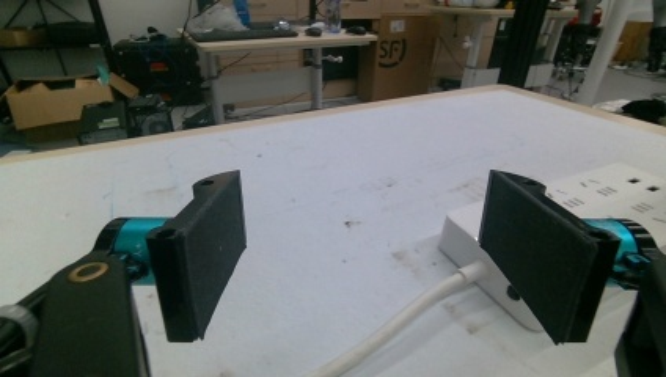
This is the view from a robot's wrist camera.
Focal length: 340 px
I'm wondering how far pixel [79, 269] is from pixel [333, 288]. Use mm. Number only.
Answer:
172
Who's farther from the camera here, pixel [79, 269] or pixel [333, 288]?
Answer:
pixel [333, 288]
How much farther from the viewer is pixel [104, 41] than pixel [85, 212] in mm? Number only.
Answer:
2091
